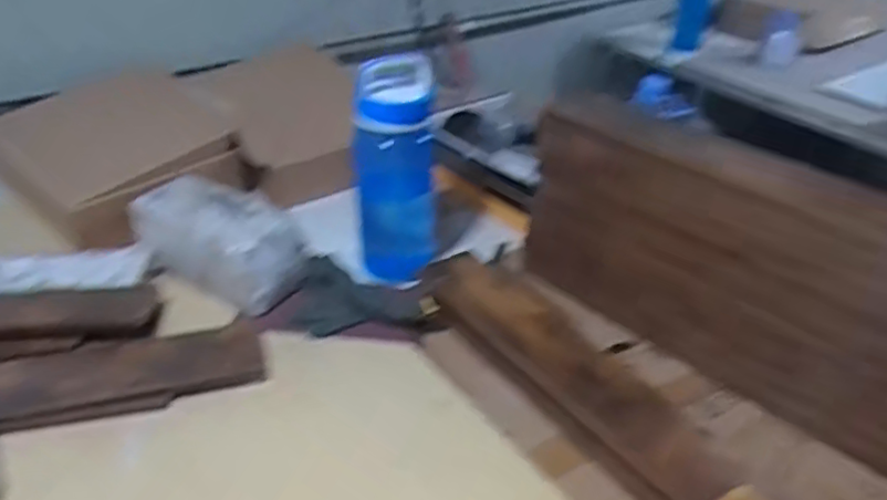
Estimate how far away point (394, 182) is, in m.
0.911
